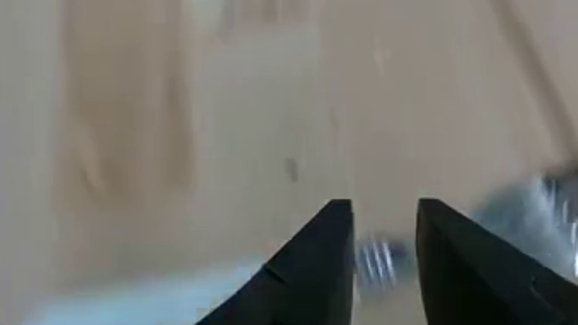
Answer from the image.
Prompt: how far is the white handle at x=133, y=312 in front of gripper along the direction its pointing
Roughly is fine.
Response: 2 cm

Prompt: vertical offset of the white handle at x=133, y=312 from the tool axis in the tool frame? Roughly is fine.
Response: 4 cm down

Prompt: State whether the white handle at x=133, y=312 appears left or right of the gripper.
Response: left

